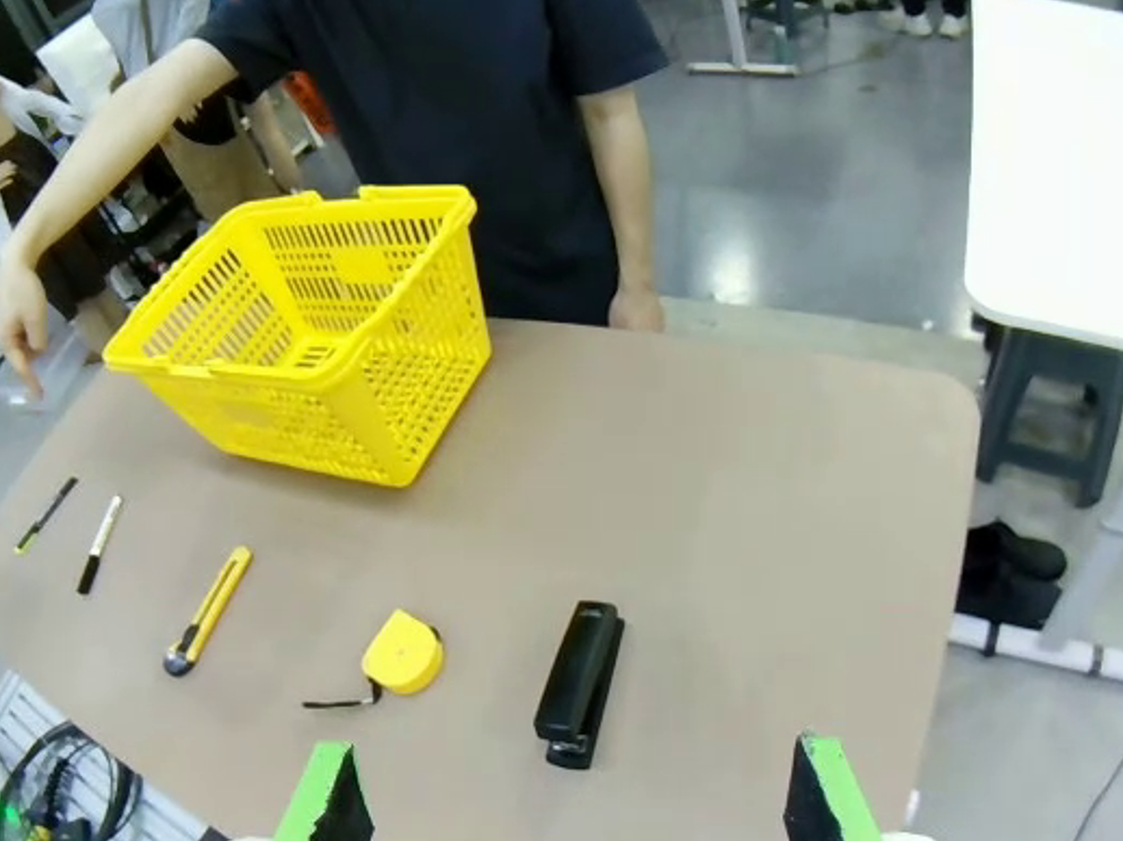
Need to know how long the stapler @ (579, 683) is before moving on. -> 5 in
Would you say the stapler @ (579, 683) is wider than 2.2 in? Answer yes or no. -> no
